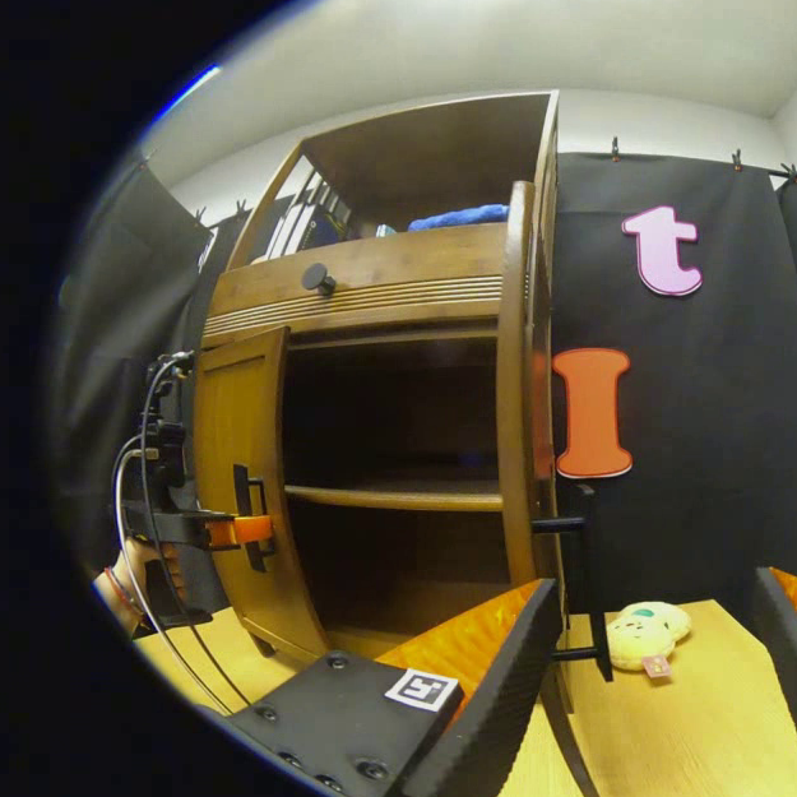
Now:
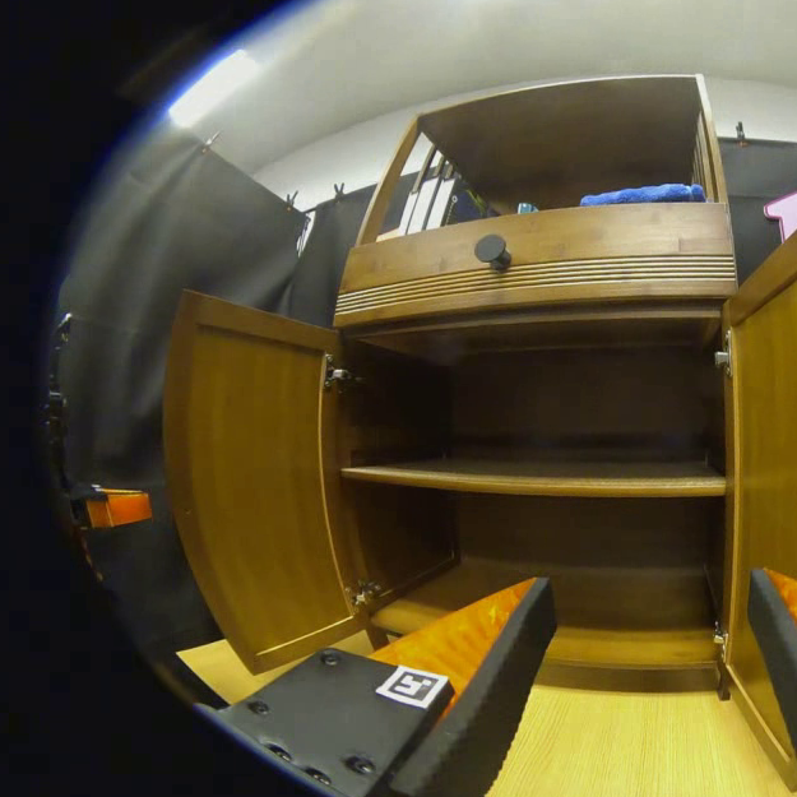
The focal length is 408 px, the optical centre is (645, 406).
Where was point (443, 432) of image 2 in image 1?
[307, 449]
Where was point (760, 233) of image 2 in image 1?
[615, 249]
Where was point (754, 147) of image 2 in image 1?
[624, 162]
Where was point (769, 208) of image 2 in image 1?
[628, 223]
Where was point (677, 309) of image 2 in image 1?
[469, 329]
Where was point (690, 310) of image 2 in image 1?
[481, 329]
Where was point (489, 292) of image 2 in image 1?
[316, 317]
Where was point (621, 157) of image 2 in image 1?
[481, 176]
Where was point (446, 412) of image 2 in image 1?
[310, 429]
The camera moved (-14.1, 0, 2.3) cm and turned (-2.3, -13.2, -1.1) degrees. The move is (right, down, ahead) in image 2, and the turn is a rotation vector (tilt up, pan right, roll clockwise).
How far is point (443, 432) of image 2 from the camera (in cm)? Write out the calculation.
Match in image 1: (307, 449)
Lens distortion: too large to triangulate
Estimated depth ≈ 81.0 cm
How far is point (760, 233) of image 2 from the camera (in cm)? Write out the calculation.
Match in image 1: (615, 249)
Lens distortion: too large to triangulate
Estimated depth ≈ 97.2 cm
